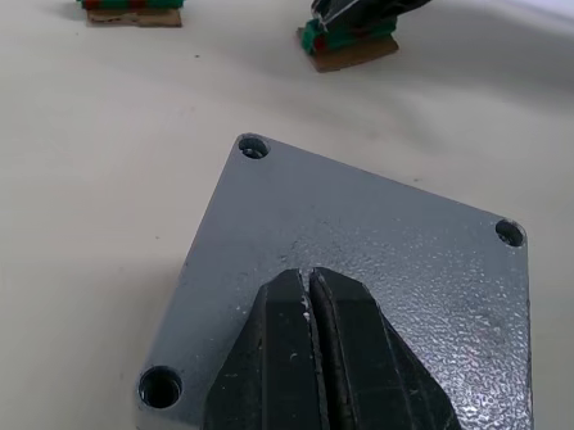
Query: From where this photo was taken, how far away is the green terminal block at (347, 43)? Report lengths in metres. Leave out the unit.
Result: 0.246
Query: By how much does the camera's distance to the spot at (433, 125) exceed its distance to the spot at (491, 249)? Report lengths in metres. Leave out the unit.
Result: 0.109
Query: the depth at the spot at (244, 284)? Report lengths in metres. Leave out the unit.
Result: 0.104
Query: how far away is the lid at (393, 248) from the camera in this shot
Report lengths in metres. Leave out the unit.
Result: 0.118
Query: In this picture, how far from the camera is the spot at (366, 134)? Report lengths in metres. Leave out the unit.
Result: 0.220
